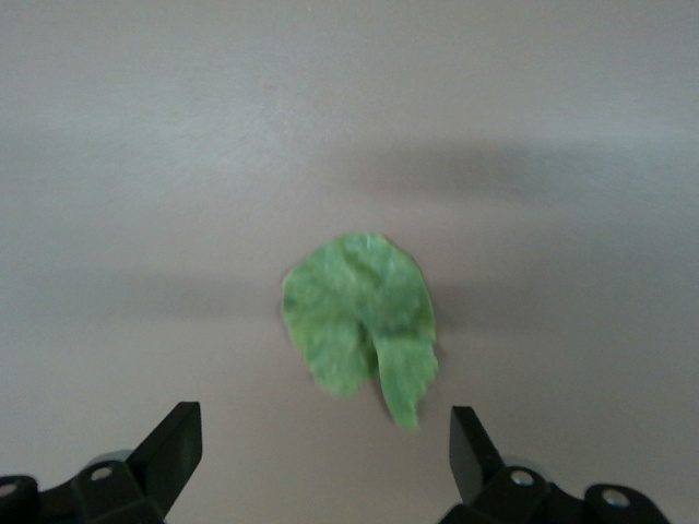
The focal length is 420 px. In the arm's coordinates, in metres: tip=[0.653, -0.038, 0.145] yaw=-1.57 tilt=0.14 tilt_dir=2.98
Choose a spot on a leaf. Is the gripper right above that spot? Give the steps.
Leaf: at (357, 313)
Where the gripper would land: (342, 313)
Gap right in the image ≈ 0.011 m
Gap up in the image ≈ -0.001 m
Image right, in the arm's axes = (cos(yaw), sin(yaw)) = (cos(-1.57), sin(-1.57)) = (0.001, -1.000)
Image up, in the arm's axes = (-sin(yaw), cos(yaw)) = (1.000, 0.001)
Move = gap right × image right + gap up × image up = 0.011 × (0.001, -1.000) + (-0.001) × (1.000, 0.001) = (-0.001, -0.011) m
Target = tip + move = (0.653, -0.038) + (-0.001, -0.011) = (0.652, -0.049) m
Length of the move = √((-0.001)² + (-0.011)²) = 0.011 m
Lined up (within 0.02 m)? 0.011 < 0.02, so yes
